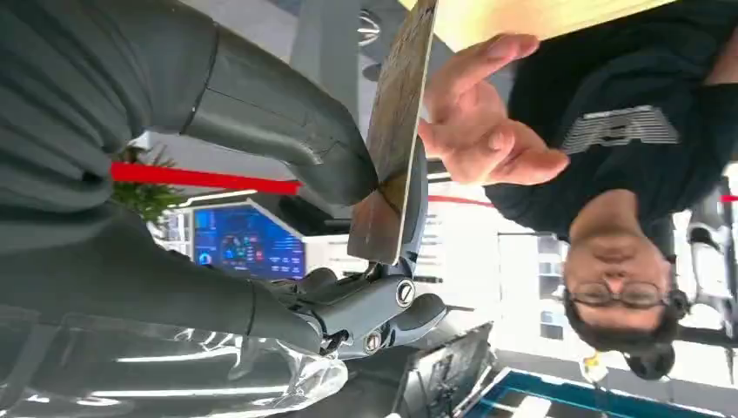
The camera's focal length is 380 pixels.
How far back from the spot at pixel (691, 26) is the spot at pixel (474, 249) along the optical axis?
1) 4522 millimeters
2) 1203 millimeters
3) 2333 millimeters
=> 1
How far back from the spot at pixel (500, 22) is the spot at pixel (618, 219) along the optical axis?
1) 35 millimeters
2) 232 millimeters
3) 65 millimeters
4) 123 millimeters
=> 2
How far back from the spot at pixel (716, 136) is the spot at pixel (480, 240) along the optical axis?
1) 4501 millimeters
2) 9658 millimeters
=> 1
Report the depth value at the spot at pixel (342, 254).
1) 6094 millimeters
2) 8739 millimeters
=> 1
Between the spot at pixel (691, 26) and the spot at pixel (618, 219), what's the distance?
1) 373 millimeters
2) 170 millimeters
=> 1
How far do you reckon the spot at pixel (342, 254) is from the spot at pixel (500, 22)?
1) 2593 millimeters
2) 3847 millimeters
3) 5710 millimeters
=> 3
